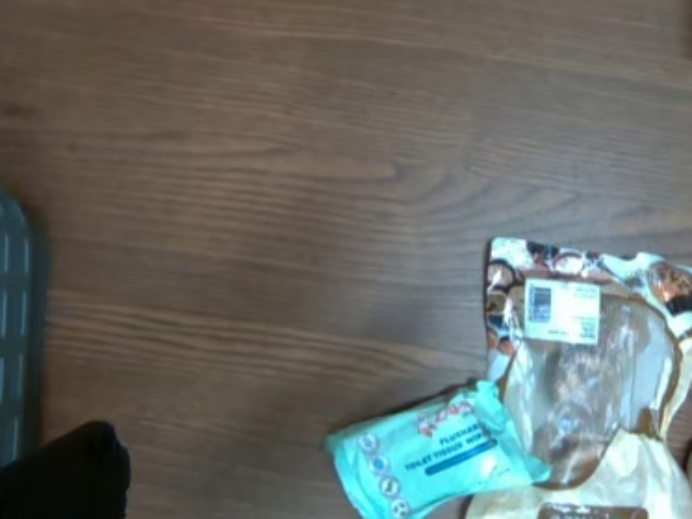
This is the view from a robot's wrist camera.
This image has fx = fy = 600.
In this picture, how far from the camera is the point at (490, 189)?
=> 16.4in
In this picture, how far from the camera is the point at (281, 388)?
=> 16.4in
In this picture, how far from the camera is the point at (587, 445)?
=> 14.7in
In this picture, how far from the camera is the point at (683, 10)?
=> 16.3in
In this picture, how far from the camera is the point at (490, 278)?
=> 15.9in
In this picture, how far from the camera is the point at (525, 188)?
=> 16.3in
